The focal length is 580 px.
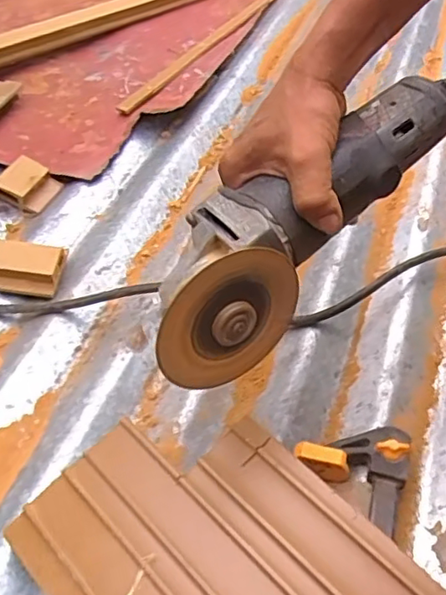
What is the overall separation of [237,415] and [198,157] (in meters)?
0.35

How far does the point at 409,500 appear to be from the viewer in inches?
17.60

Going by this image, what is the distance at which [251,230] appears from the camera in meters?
0.36

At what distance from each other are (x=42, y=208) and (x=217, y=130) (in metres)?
0.24

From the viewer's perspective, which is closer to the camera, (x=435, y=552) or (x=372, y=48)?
(x=372, y=48)

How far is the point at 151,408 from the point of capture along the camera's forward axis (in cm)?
50.7

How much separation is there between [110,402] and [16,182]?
29.7 centimetres

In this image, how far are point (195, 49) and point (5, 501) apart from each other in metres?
0.64

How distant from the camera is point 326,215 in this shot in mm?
358

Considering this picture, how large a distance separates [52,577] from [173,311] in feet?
0.64

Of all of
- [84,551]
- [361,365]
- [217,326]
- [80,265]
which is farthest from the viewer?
[80,265]

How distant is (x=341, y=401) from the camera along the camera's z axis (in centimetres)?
49.8

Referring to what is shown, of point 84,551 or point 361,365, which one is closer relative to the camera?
point 84,551

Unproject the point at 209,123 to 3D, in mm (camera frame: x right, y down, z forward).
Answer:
(-16, -231, 750)

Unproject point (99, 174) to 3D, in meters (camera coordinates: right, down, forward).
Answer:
(-0.143, -0.146, 0.684)

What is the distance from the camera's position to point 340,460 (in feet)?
1.41

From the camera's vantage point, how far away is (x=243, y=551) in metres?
0.38

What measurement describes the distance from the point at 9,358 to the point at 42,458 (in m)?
0.10

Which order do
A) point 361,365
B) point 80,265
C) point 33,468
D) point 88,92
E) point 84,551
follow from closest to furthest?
point 84,551, point 33,468, point 361,365, point 80,265, point 88,92

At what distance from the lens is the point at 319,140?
354 mm

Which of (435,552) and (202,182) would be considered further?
(202,182)

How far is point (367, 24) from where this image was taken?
1.182 feet

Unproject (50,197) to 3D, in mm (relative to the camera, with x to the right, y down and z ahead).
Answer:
(-193, -116, 670)
